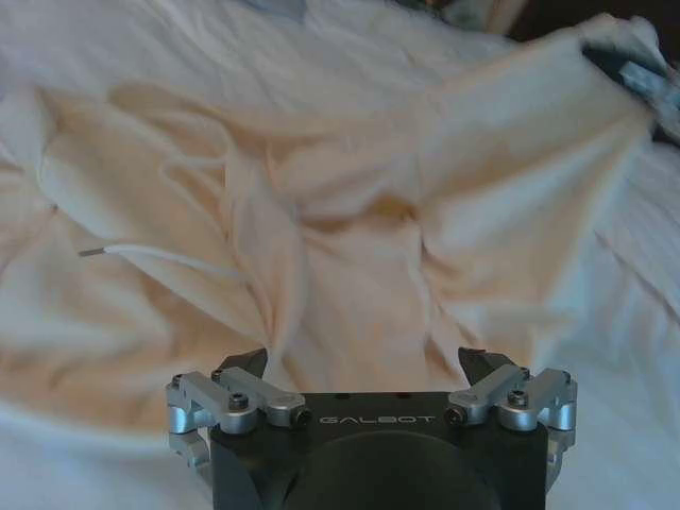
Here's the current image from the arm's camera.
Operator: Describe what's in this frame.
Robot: A black and silver gripper is in front of a crumpled cream garment with a drawstring, spread on white fabric, with another dark gripper-like object at the upper right.
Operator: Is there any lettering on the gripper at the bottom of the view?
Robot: Yes, there is lettering on its black body.
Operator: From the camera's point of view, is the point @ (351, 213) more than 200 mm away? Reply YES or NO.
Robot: YES.
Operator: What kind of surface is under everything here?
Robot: It's a rumpled white sheet or similar fabric.
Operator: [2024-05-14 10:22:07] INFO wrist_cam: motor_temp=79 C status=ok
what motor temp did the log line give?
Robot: 79 C
